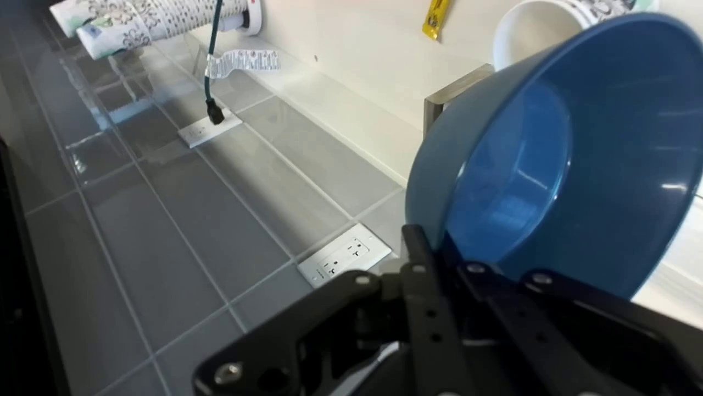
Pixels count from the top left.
How much distance separates the camera from the surface at <65, 236>? Tell me briefly.
The camera is 695mm from the surface at <65, 236>.
So how far away from us is the surface at <362, 361> in this picture? Tell me briefly.
Maybe 120mm.
between the surface at <182, 89> and the surface at <298, 285> which is further from camera
Tell me briefly.
That would be the surface at <182, 89>.
Could you check which is nearer to the camera, the surface at <498, 302> or the surface at <586, 278>? Tell me briefly.
The nearer one is the surface at <498, 302>.
What's the depth of the surface at <240, 373> in this frame? Tell me briefly.
Depth: 85mm.
Any idea how far the surface at <182, 89> is from the surface at <362, 361>? Tell me briefly.
About 1038mm.
